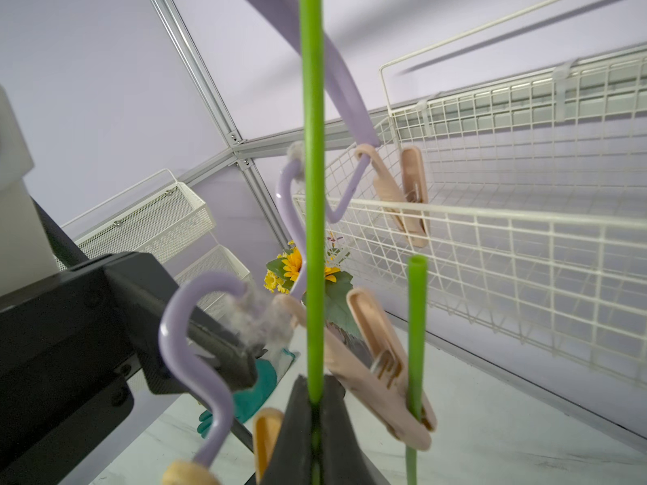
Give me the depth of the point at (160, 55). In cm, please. 54.7
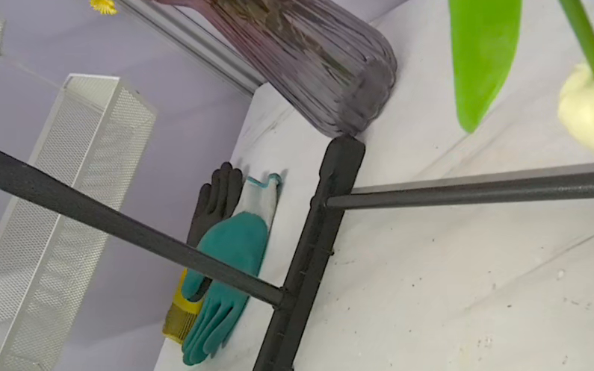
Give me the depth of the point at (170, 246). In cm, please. 38.8
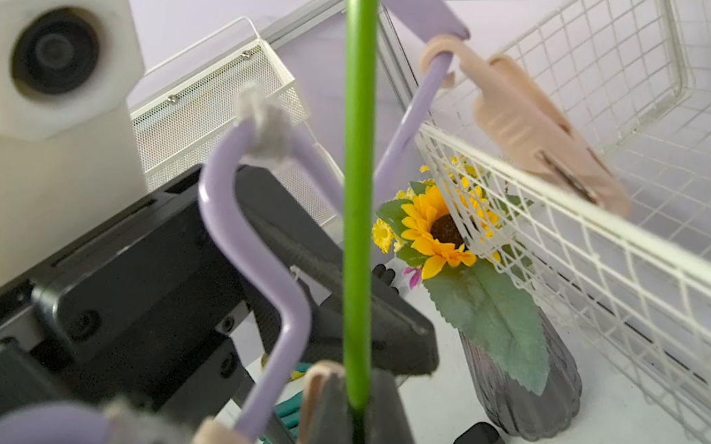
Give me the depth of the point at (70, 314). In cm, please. 11.5
